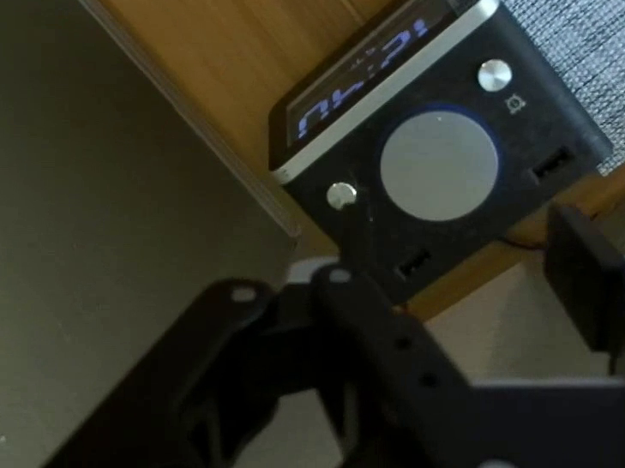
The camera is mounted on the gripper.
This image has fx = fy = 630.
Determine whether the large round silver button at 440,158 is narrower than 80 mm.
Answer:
yes
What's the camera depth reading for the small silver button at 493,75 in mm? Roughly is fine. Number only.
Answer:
201
